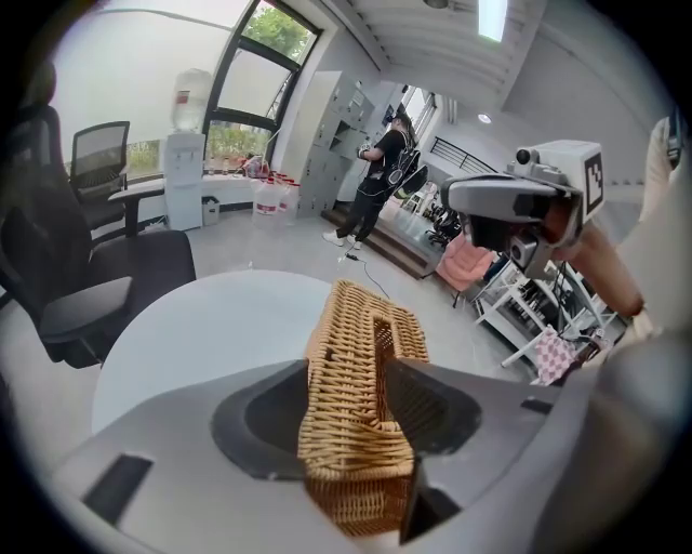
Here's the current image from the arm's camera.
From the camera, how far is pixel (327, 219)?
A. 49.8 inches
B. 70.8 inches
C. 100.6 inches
C.
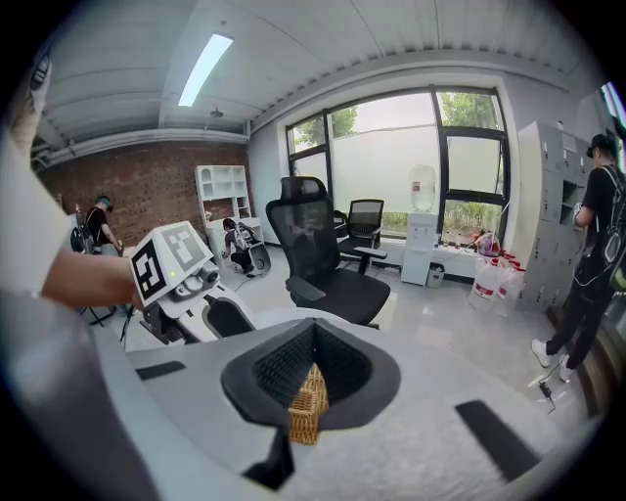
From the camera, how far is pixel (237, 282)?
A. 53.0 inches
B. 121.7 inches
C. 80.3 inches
C.
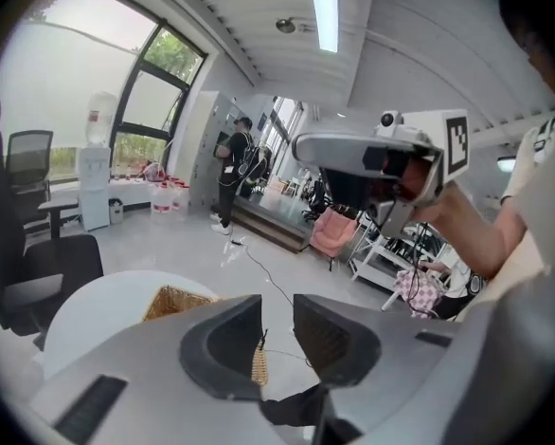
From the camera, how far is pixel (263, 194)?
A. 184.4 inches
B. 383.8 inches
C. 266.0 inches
A.
